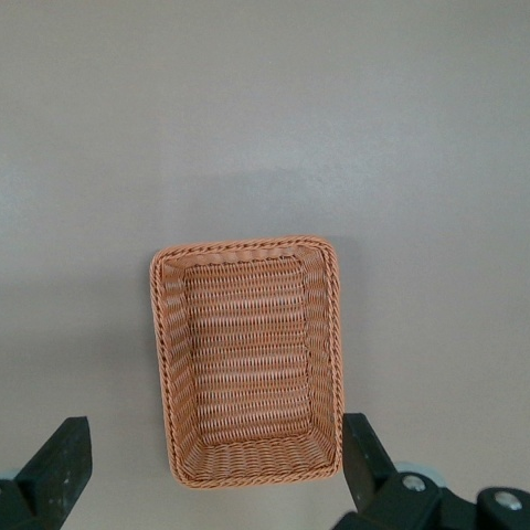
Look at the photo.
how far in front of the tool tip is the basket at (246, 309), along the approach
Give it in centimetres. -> 44.5 cm
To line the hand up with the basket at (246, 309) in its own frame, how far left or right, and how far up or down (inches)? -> right by 0.7 in, then down by 2.1 in
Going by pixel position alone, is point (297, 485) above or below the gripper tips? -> below
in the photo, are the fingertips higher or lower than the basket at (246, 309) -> lower
